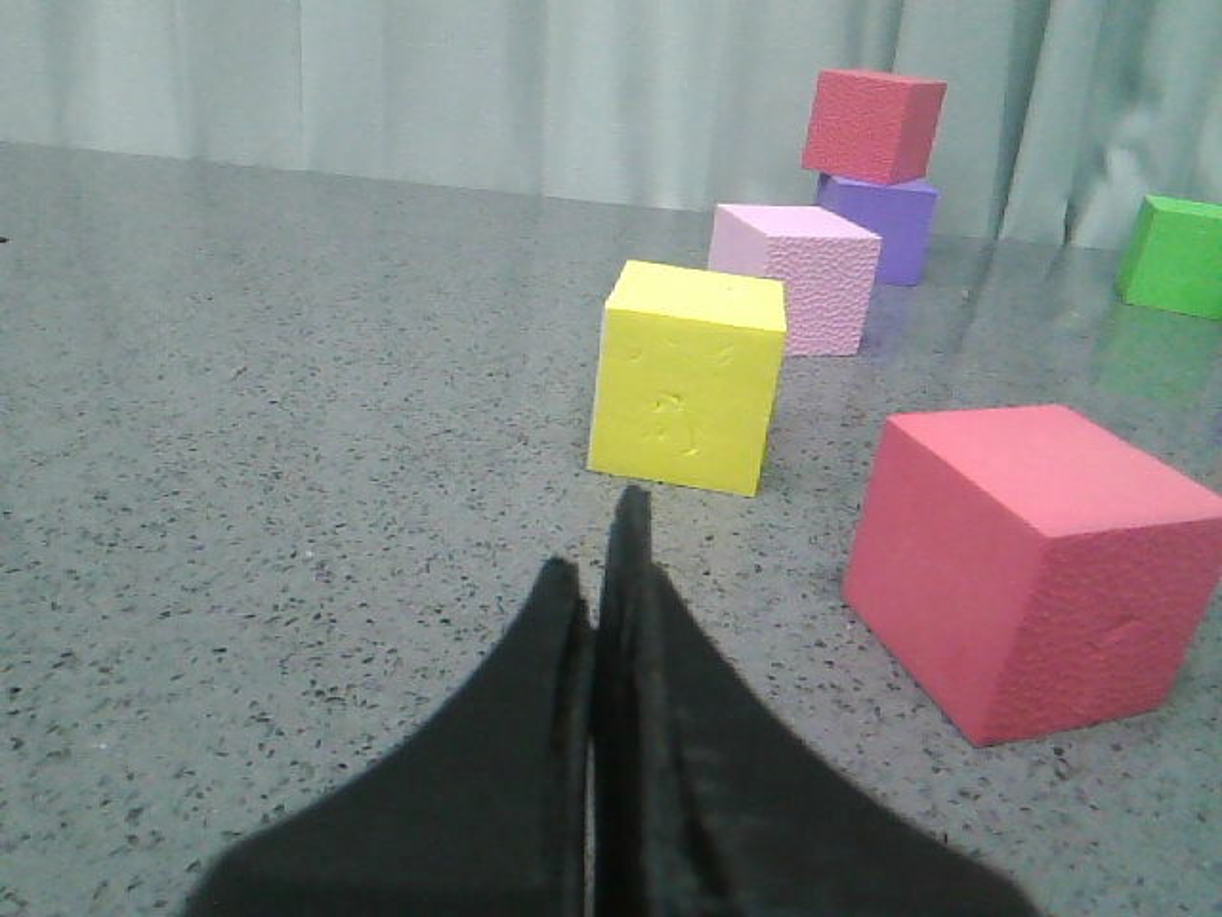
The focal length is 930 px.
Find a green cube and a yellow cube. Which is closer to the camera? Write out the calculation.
Green cube: at (1175, 253), depth ≈ 58.7 cm
Yellow cube: at (688, 375), depth ≈ 30.9 cm
Depths: 30.9 < 58.7
Answer: yellow cube
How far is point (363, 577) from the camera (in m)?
0.260
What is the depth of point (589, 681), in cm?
10.9
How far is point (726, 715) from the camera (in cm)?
8.3
